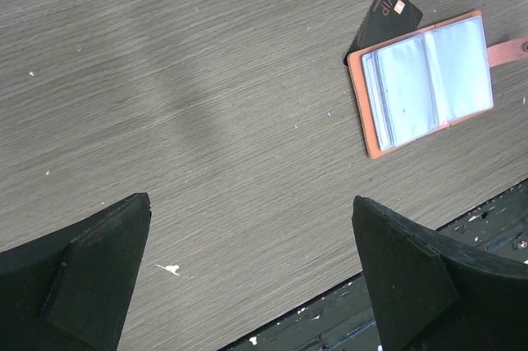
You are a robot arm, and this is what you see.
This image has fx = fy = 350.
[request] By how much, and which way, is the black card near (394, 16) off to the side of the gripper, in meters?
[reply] 0.13 m right
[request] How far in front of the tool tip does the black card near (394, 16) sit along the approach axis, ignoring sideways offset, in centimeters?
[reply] ~23 cm
